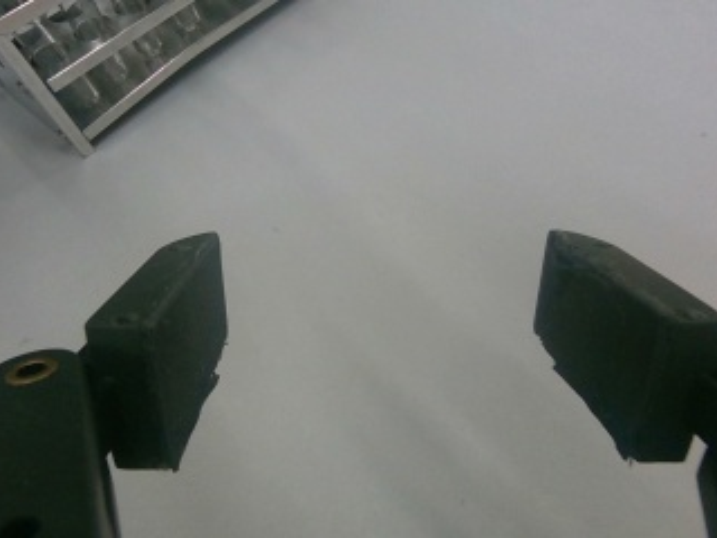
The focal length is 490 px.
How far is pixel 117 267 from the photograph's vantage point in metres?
0.210

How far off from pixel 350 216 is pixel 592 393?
0.469 feet

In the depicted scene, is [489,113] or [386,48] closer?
[489,113]

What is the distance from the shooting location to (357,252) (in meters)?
0.206

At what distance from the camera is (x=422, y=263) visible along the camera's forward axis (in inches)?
7.91

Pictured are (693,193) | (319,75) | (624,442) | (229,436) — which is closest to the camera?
(624,442)

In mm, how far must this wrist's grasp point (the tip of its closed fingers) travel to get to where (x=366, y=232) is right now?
100

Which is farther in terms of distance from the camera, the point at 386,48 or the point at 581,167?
the point at 386,48

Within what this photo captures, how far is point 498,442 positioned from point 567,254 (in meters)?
0.095

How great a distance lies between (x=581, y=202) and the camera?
210 mm

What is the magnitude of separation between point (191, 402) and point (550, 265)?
0.072 meters

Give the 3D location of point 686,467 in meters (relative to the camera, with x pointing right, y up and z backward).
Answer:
(0.105, -0.063, -0.157)

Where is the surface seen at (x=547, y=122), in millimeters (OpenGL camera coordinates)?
(90, 70, -234)

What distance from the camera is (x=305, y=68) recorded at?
265mm

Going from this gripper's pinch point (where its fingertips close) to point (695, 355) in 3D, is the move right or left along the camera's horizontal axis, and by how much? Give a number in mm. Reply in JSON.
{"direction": "right", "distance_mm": 43}

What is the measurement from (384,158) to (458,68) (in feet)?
0.236

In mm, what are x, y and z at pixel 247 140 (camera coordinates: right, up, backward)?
(-56, 64, -242)

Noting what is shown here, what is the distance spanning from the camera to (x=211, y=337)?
9.2 centimetres

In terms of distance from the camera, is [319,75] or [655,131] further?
[319,75]

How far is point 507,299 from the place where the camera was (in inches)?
7.48

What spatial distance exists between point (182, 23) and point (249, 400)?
0.650ft

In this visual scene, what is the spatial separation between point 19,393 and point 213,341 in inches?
1.41

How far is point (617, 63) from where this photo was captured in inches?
9.82

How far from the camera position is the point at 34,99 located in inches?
8.62

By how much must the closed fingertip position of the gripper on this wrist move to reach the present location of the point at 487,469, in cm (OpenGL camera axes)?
(3.6, -5.9, -4.8)

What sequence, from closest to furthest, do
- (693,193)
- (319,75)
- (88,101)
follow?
(693,193)
(88,101)
(319,75)

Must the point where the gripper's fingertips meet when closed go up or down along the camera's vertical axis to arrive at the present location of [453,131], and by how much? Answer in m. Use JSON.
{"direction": "up", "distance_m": 0.073}
